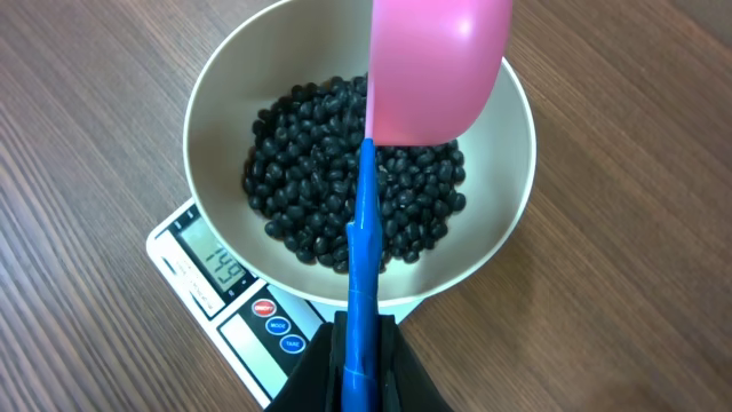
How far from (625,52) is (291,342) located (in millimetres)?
360

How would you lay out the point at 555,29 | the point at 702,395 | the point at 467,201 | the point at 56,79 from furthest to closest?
the point at 555,29, the point at 56,79, the point at 702,395, the point at 467,201

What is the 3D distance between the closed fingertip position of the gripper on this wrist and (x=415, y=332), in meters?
0.17

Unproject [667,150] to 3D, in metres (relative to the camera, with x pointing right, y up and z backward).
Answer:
(0.244, 0.044, -0.294)

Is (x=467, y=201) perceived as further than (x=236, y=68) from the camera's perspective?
Yes

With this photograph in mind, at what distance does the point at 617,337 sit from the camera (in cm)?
25.4

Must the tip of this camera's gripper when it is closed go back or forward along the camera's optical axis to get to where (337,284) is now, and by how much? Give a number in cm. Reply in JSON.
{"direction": "forward", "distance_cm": 10.1}

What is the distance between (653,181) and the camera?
286mm

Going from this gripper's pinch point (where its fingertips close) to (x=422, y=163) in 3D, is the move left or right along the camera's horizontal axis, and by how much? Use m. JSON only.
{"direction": "right", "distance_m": 0.037}

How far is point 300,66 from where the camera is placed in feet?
0.75

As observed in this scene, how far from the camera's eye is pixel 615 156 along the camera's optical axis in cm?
29.1

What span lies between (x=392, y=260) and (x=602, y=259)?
0.539 ft

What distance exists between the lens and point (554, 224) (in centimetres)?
27.4

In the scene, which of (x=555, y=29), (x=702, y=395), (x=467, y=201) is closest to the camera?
(x=467, y=201)

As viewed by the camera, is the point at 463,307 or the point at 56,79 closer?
the point at 463,307

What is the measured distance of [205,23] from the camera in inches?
12.27

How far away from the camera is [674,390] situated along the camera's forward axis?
24.5cm

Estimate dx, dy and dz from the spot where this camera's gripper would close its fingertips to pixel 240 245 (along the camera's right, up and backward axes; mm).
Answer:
(-56, 16, -77)

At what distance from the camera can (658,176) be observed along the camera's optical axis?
287mm

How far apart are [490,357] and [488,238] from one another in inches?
4.42

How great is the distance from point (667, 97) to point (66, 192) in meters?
0.48

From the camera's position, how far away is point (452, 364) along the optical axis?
245 millimetres

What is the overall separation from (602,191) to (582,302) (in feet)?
0.29

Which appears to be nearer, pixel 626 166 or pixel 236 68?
pixel 236 68

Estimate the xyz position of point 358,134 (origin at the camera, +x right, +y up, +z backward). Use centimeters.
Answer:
(-0.2, 4.2, -22.3)

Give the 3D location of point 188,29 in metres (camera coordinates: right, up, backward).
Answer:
(-0.146, 0.148, -0.310)

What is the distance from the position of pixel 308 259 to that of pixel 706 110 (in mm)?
348
